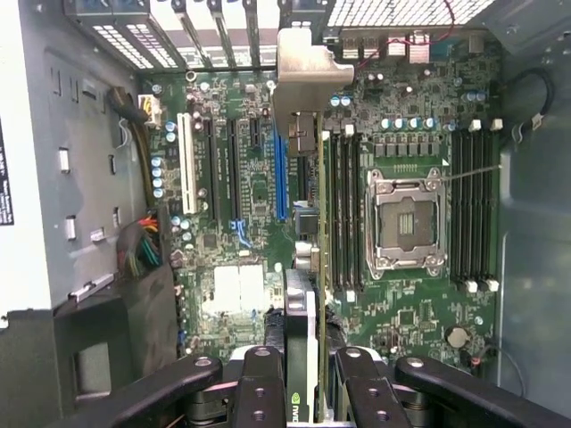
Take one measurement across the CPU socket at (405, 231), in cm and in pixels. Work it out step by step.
Physical size ~ 8.3 cm
Edges: (404, 180), (406, 269)
Apparent size = sqrt((406 - 404)**2 + (269 - 180)**2) = 89 px
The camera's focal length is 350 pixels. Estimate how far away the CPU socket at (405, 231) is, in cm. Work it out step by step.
Distance from the camera = focal length * physical size / apparent size = 350 * 8.3 / 89 = 32.6 cm
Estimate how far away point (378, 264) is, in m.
0.33
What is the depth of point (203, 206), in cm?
31.7
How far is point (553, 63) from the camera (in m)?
0.26
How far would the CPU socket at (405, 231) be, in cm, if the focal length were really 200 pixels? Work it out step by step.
Distance from the camera = focal length * physical size / apparent size = 200 * 8.3 / 89 = 18.7 cm
